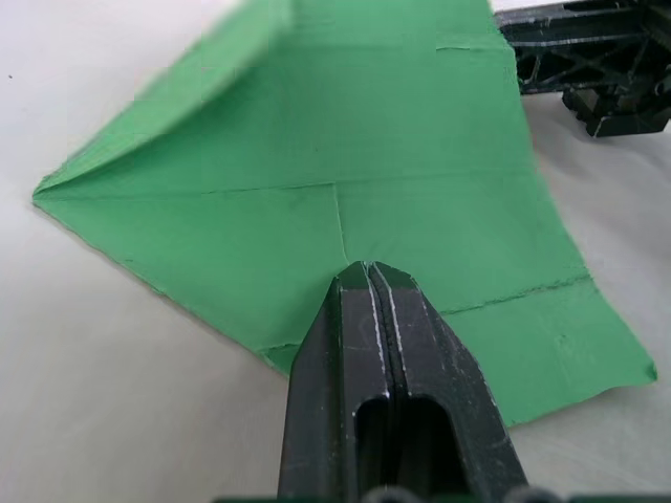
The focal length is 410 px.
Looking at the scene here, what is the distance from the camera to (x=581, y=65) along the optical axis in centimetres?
14.7

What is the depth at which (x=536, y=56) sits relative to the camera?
14.6cm

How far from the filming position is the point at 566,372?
0.318ft

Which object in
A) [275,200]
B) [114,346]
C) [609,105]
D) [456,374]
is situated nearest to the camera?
[456,374]

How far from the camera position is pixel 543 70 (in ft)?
0.494

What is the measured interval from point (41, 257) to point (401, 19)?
4.87 inches

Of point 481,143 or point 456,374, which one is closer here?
point 456,374

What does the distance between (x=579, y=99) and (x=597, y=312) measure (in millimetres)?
108

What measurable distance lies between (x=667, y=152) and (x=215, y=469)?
21.0cm

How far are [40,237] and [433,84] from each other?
0.382 feet

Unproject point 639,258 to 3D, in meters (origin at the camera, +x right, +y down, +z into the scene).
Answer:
(0.098, 0.002, 0.131)

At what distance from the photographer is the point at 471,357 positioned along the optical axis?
6.6 centimetres

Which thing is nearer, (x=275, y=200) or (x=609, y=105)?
(x=275, y=200)

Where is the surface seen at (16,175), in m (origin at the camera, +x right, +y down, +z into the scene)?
(-0.084, -0.020, 0.107)

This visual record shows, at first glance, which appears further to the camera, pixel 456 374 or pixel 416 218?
pixel 416 218

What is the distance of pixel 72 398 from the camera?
0.082 meters

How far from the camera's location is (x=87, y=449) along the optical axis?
0.077 meters

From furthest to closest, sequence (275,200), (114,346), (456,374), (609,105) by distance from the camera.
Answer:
(609,105) → (275,200) → (114,346) → (456,374)

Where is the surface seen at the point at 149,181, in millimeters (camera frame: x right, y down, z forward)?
(-47, -17, 104)

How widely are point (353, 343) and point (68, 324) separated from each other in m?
0.067

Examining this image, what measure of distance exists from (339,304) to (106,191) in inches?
2.67

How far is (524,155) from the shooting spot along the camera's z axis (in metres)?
0.130

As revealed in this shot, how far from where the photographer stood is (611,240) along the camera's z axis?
134 mm
